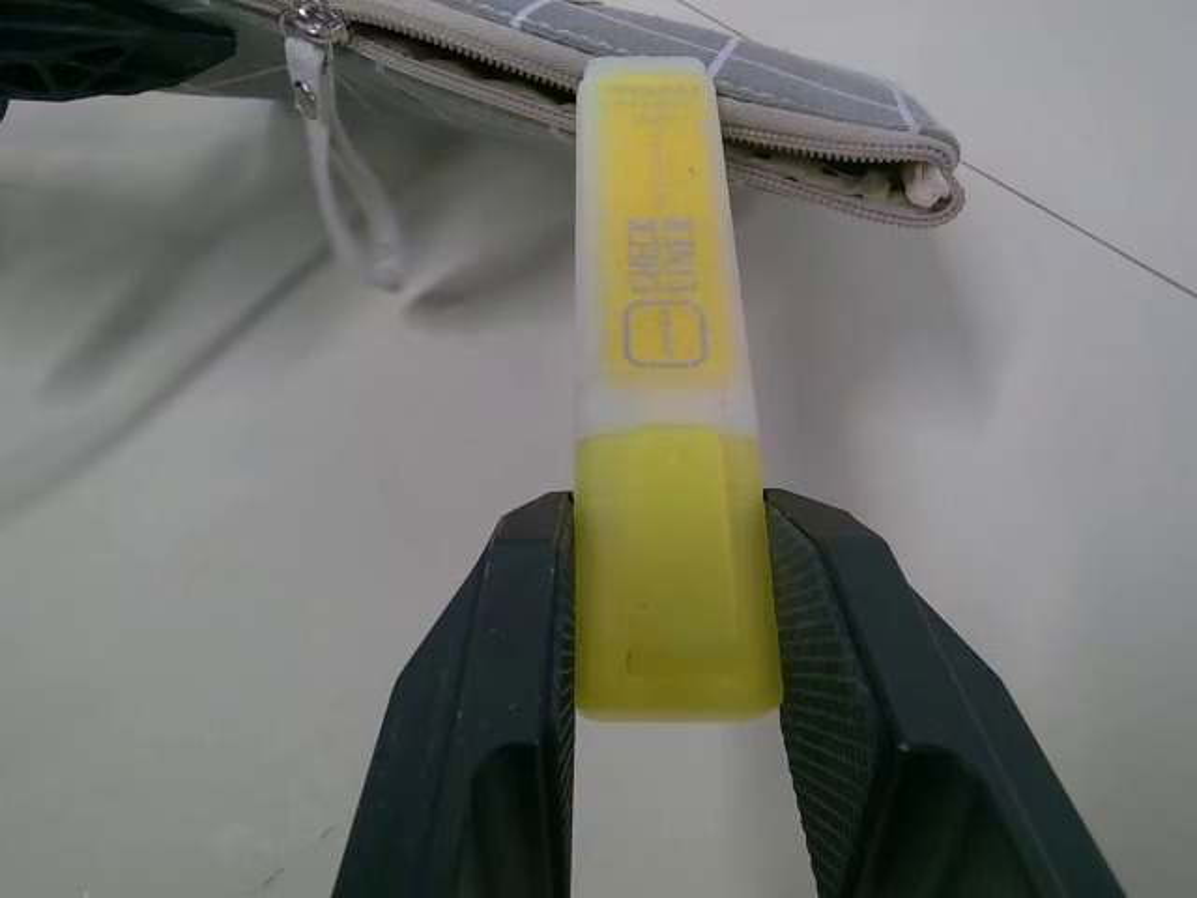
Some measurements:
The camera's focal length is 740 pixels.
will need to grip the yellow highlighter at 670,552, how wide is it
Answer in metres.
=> 0.024 m
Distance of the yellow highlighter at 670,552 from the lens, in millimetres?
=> 90 mm
